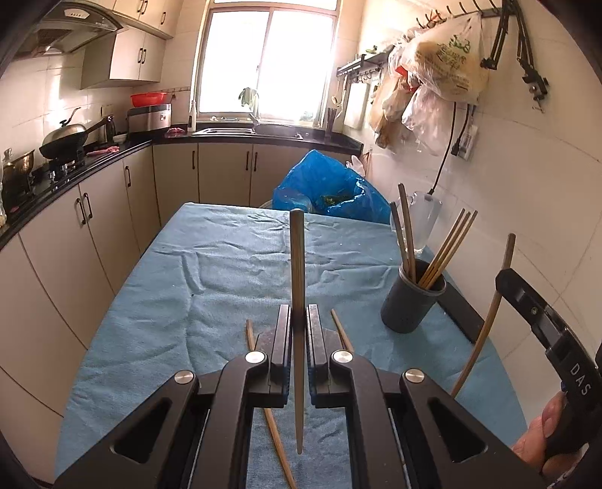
[request] Is the wooden chopstick near x=297, y=256 less than 6.7 cm out from the lens?
(A) No (B) Yes
[reply] A
[request] distance from camera to the spot at x=453, y=126?
(A) 56 cm (B) 26 cm
[reply] A
[request] Say which is more distant from the camera: the blue cloth near x=169, y=301 or the spot at x=239, y=230.
(A) the blue cloth near x=169, y=301 (B) the spot at x=239, y=230
[reply] B
[request] Can you measure the dark round holder near x=412, y=305 to the blue plastic bag near x=327, y=187?
(A) 42 cm (B) 66 cm
[reply] B
[request] Is the dark round holder near x=412, y=305 farther from the camera than the spot at x=144, y=251, or is it the other way around?
(A) the dark round holder near x=412, y=305 (B) the spot at x=144, y=251
[reply] B
[request] Camera-to-spot at x=432, y=286 range?
(A) 51 cm (B) 81 cm (C) 33 cm (D) 126 cm
[reply] C
[request] how far away is the wooden chopstick near x=297, y=256 from the blue cloth near x=169, y=301
(A) 8 cm (B) 4 cm (C) 15 cm (D) 30 cm
[reply] D
[request] If you stretched a string from the spot at x=436, y=128 straight to the spot at x=453, y=126, how long would it be?
(A) 29 cm (B) 7 cm (C) 3 cm (D) 14 cm
[reply] B
